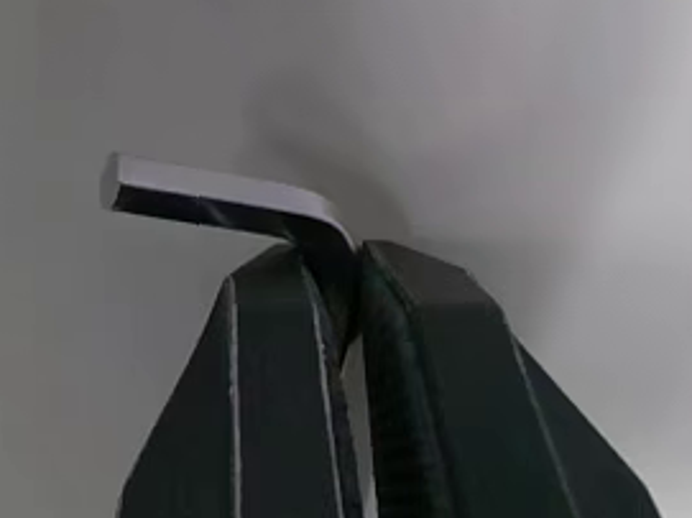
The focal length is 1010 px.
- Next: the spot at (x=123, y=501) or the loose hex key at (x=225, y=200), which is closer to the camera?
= spot at (x=123, y=501)
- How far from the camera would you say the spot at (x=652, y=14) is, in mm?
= 97
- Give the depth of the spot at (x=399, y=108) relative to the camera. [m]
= 0.096
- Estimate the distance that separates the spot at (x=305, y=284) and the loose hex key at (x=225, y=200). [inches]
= 0.5
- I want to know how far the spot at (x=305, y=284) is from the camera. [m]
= 0.086
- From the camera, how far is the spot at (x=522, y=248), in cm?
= 9.8
